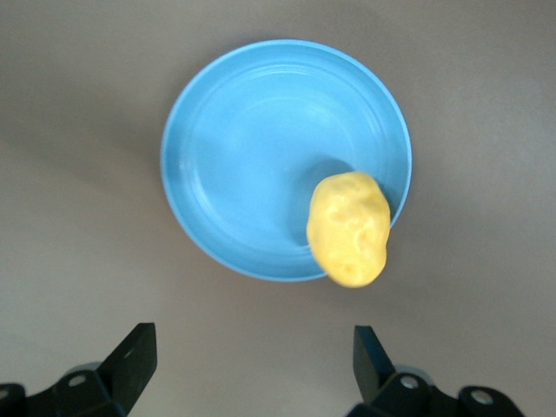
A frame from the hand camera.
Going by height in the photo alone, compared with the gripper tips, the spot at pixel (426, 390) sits lower.
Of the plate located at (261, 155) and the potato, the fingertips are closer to the potato.
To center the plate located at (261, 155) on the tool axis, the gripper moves 0.2 inches to the left and 3.6 inches up.
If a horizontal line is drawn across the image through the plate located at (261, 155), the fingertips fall below it.
